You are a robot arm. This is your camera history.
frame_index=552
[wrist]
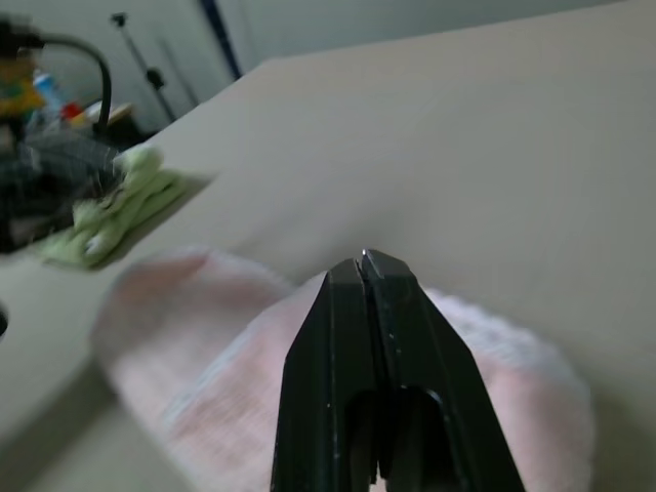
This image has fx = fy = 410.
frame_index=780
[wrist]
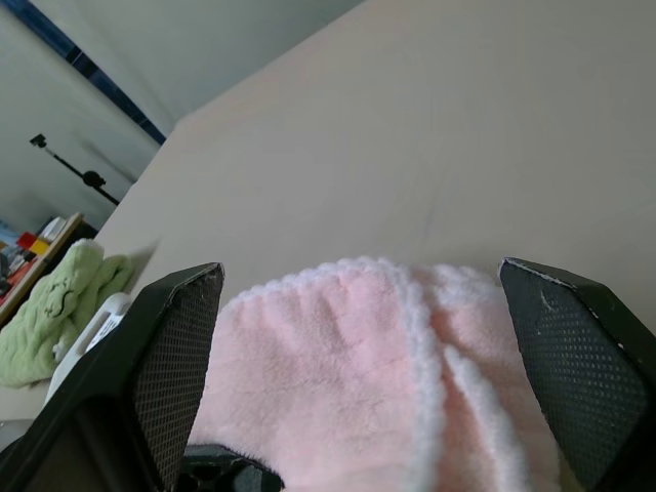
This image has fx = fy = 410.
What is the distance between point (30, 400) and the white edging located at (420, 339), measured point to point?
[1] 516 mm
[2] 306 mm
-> 1
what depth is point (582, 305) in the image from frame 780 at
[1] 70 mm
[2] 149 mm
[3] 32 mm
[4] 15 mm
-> 1
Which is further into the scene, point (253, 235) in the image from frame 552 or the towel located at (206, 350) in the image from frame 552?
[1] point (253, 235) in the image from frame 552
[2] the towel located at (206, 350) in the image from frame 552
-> 1
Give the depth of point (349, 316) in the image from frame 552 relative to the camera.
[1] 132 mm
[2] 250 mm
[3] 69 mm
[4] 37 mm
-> 3
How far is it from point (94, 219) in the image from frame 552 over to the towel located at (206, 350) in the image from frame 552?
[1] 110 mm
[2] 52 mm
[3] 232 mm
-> 3
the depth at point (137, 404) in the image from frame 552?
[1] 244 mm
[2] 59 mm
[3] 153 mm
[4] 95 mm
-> 1
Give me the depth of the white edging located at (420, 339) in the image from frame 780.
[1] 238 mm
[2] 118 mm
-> 2
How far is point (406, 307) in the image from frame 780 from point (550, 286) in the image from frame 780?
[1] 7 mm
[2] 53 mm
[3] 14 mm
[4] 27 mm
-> 2
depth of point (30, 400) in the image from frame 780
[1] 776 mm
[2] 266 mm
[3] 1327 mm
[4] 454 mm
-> 4
